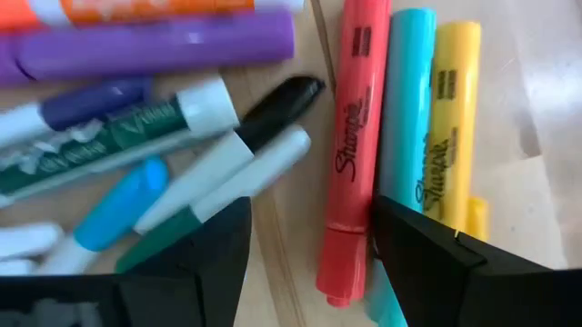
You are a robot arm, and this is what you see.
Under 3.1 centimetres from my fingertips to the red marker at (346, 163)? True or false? True.
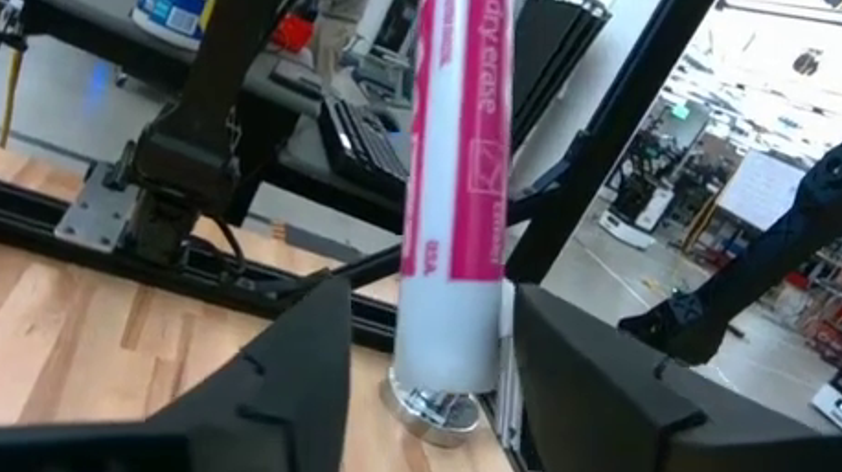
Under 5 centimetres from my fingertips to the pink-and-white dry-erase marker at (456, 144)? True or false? True.
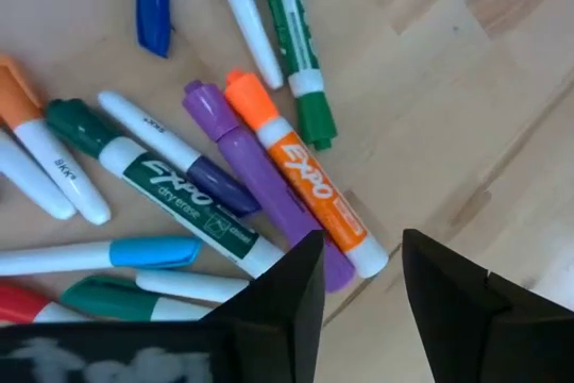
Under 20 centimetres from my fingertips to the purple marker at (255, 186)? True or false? True.
